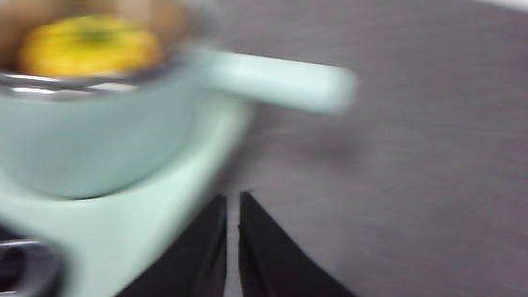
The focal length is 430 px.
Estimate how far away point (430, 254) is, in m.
0.31
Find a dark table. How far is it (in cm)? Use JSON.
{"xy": [414, 165], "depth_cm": 37.6}
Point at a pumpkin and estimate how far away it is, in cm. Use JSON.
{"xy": [90, 46], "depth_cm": 28.8}
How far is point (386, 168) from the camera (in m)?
0.37
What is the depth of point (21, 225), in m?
0.24
